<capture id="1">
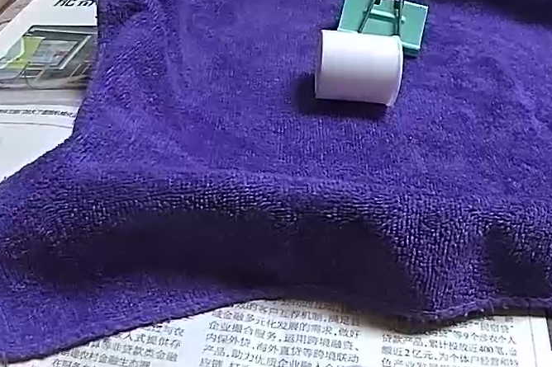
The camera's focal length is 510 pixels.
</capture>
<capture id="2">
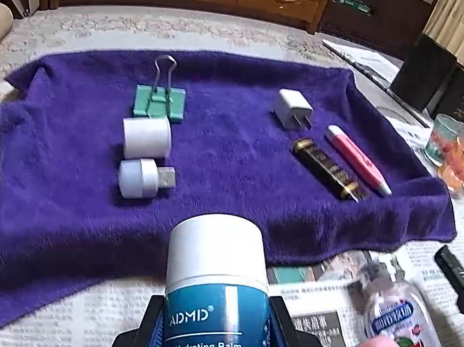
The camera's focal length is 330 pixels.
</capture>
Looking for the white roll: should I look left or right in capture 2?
Left
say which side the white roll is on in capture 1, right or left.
Right
